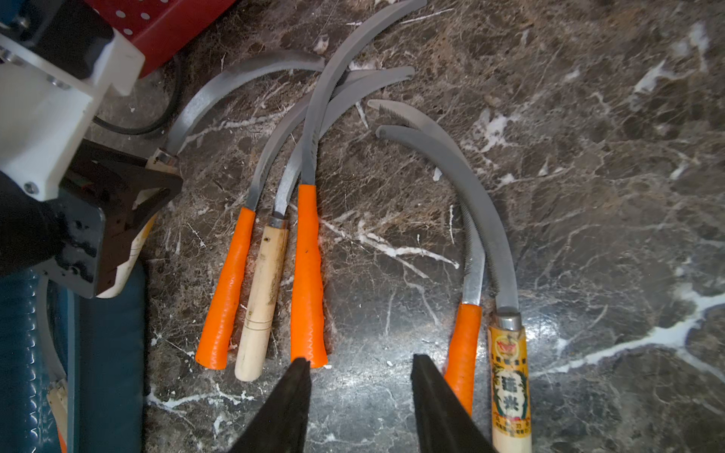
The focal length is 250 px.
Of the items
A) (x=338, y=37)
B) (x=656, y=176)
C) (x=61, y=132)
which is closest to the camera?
(x=61, y=132)

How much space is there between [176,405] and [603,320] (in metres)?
0.40

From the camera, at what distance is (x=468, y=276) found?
18.5 cm

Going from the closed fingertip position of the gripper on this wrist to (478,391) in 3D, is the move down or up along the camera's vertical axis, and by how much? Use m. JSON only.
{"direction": "down", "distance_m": 0.067}

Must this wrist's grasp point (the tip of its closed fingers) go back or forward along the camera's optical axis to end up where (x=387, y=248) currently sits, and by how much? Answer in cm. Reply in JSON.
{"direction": "forward", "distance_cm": 11.3}

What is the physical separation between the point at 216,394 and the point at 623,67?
1.389 feet

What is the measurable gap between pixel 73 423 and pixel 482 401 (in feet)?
1.11

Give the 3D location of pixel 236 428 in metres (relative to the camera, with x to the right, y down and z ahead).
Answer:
(-0.127, 0.193, 0.257)

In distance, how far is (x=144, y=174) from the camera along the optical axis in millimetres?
179

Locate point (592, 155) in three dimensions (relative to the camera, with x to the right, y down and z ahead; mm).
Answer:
(152, -43, 167)

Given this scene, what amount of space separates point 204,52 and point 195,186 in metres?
0.13

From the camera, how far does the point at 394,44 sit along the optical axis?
0.20 m

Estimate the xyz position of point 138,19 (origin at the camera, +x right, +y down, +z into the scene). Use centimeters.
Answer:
(-19.8, -17.0, 22.4)

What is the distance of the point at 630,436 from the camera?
164 millimetres

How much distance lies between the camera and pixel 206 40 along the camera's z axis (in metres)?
0.26

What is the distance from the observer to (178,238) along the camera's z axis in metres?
0.28

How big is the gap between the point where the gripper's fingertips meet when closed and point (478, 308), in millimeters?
121

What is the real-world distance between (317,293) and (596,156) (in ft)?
0.72

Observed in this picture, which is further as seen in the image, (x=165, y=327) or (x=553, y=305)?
(x=165, y=327)

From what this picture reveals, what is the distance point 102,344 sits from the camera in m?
0.24

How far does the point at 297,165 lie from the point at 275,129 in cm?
4.4

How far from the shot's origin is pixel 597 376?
168 millimetres

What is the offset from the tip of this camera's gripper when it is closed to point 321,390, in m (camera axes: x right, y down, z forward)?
(-0.037, 0.089, 0.134)

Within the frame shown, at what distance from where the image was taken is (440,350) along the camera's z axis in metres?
0.20

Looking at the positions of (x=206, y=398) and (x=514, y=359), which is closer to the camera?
(x=514, y=359)

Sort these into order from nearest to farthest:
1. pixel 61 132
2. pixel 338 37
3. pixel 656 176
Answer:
pixel 61 132, pixel 656 176, pixel 338 37

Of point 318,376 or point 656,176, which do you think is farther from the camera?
point 318,376
